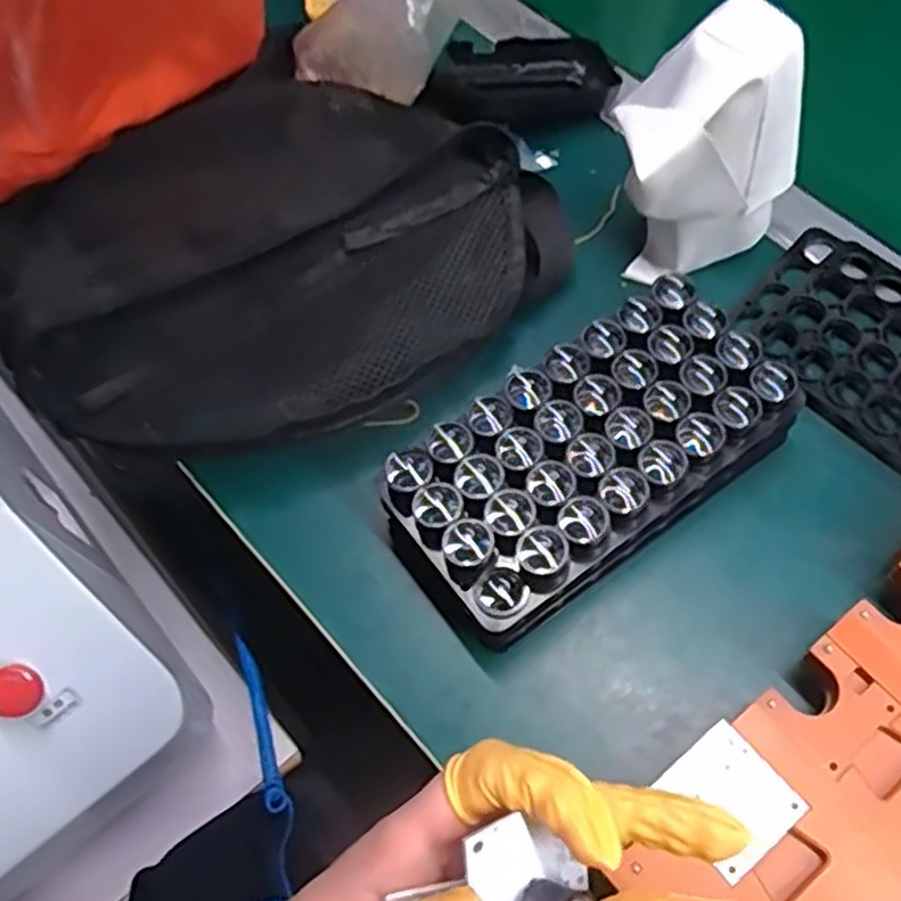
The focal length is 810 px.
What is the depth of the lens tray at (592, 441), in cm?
40.3
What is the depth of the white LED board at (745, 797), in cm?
32.8
